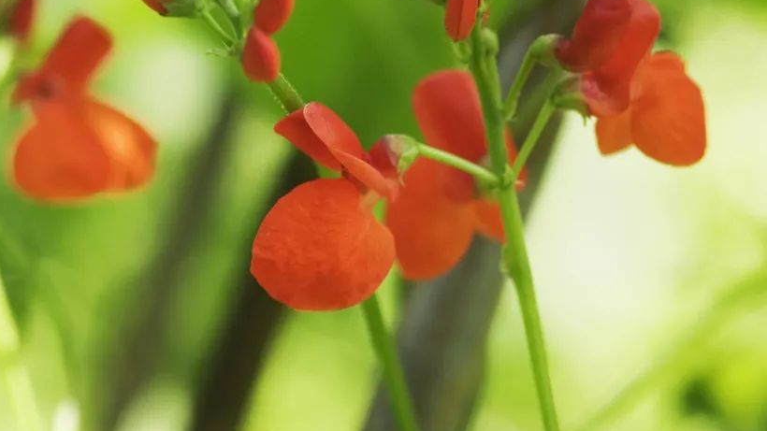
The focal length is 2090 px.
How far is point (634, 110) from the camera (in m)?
0.288
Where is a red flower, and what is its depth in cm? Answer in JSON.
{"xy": [440, 186], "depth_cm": 28.8}
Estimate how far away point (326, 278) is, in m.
0.264
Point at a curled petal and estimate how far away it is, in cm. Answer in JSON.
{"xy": [80, 152], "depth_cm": 34.2}
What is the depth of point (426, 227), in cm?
29.1
